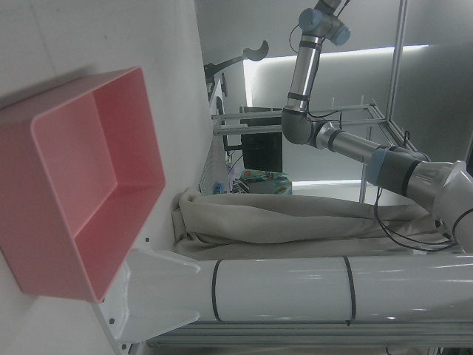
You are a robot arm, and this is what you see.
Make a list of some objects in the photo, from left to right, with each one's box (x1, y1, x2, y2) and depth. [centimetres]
pink plastic box: [0, 68, 165, 302]; 57.6 cm
beige cloth: [173, 189, 443, 260]; 102.7 cm

